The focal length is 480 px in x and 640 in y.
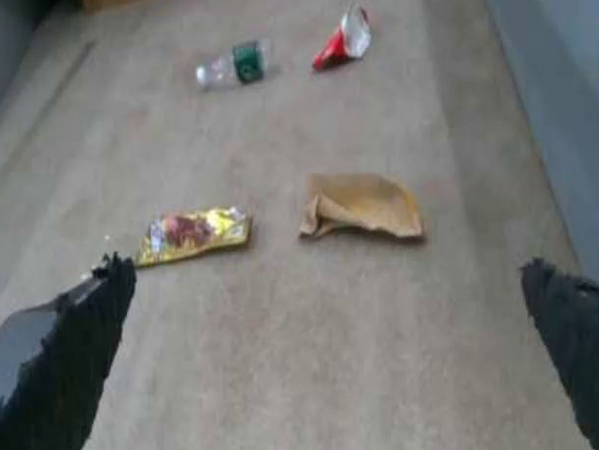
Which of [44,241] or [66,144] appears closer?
[44,241]

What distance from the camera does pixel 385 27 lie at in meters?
1.103

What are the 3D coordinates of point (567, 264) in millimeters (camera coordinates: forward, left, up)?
(597, -335, -38)

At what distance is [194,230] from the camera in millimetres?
776

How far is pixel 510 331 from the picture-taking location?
1.823 ft

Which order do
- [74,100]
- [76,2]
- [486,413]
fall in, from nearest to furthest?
[486,413], [74,100], [76,2]

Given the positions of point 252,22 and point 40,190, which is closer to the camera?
point 40,190

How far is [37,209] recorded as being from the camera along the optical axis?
948 millimetres

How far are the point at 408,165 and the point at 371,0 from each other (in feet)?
1.782

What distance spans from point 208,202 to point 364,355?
0.389 meters

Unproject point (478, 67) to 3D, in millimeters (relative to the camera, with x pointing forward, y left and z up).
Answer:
(917, -335, 221)

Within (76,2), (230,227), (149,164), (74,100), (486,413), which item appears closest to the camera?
(486,413)

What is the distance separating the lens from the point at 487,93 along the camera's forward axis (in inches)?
33.74

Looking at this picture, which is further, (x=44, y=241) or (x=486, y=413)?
(x=44, y=241)

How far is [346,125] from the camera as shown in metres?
0.896

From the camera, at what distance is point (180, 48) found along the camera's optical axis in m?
1.297

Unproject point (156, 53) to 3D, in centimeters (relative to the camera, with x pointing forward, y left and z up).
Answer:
(130.5, 38.4, 34.4)

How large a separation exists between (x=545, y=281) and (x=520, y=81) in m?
0.762

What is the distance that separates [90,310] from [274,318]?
549 millimetres

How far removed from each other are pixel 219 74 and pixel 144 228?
0.365 metres

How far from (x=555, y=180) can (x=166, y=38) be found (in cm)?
106.4

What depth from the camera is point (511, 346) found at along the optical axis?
1.782ft

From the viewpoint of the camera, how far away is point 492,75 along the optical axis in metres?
0.888
